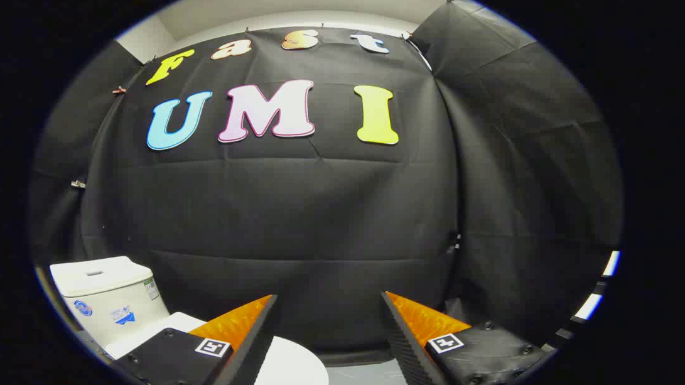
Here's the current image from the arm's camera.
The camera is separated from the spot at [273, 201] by 0.660 metres.
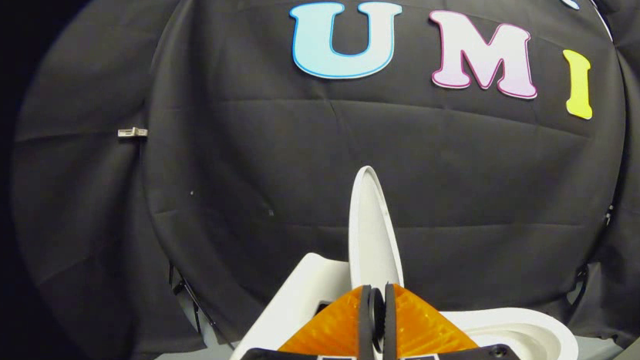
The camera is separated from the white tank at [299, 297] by 0.379 metres.
